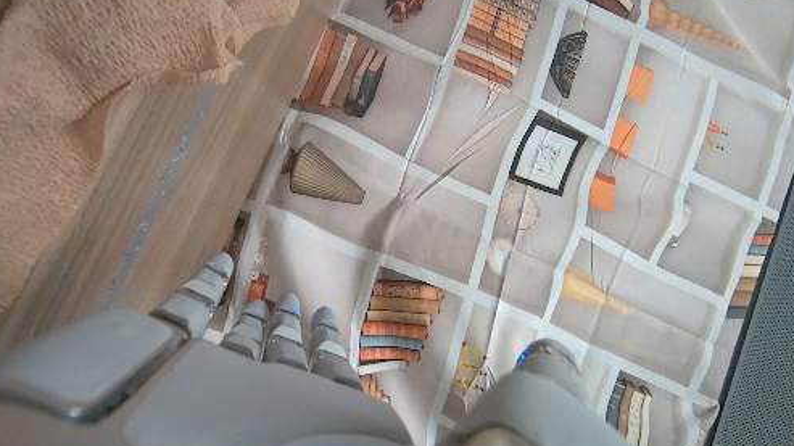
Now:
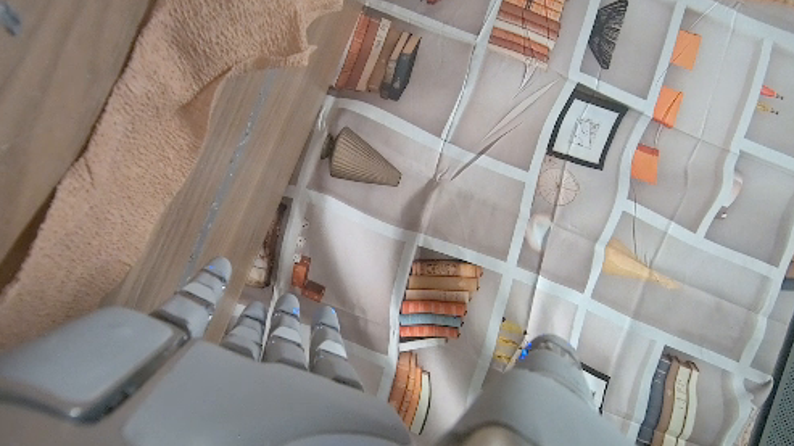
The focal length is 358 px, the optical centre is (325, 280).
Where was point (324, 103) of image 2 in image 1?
[286, 116]
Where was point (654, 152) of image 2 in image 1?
[611, 180]
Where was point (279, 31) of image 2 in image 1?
[191, 43]
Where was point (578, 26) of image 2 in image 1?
[540, 54]
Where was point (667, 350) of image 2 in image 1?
[622, 374]
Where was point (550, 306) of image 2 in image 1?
[509, 330]
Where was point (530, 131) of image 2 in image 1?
[493, 154]
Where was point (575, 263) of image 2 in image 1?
[535, 287]
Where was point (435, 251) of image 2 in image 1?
[397, 272]
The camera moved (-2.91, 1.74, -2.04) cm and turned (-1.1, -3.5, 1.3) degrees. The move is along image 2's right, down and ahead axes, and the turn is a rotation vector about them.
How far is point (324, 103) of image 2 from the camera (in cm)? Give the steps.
Match in image 1: (286, 116)
Lens distortion: small, but non-square pixels can throw off triangulation
Depth by eye ≈ 56.6 cm
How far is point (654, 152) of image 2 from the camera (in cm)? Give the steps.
Match in image 1: (611, 180)
Lens distortion: small, but non-square pixels can throw off triangulation
Depth by eye ≈ 58.8 cm
